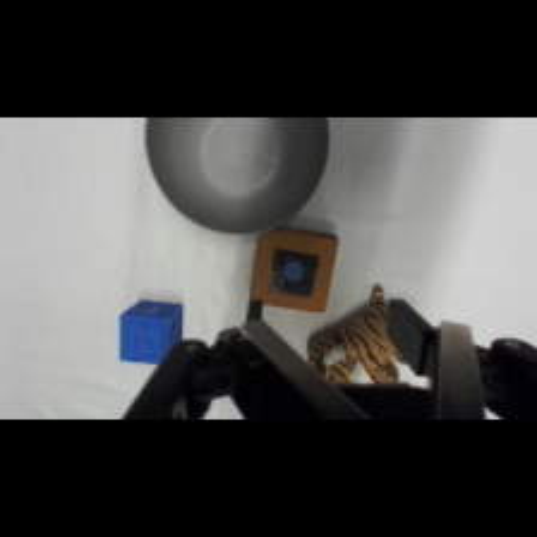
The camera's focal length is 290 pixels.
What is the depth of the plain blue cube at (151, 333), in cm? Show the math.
Physical size: about 7.5 cm
Edge pixels: (151, 300), (151, 363)
Apparent size = 363 - 300 = 63 px
Distance from the camera = focal length * physical size / apparent size = 290 * 7.5 / 63 = 34.5 cm
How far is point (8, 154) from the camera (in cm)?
34.4
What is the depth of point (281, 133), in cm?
33.5
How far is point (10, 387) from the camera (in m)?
0.399
